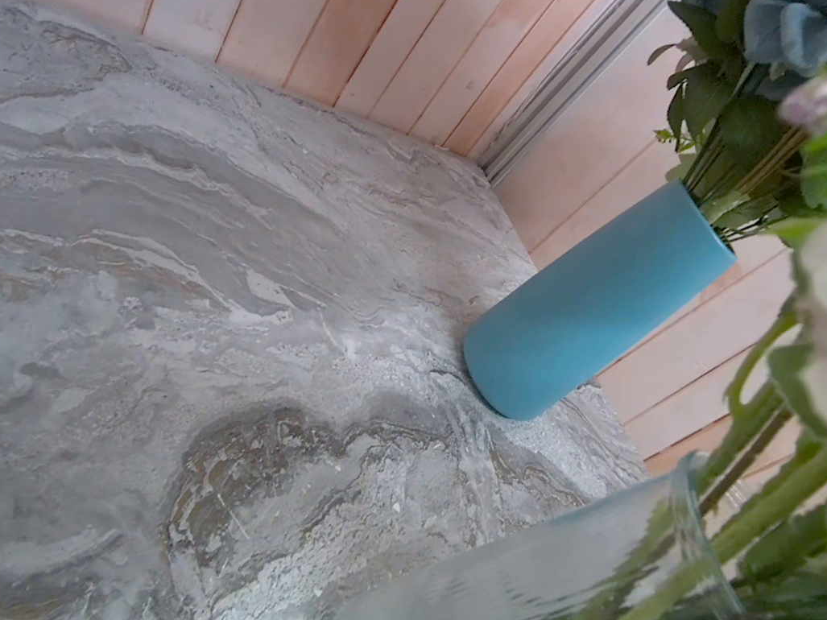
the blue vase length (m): 0.212
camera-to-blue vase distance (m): 0.398
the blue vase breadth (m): 0.086
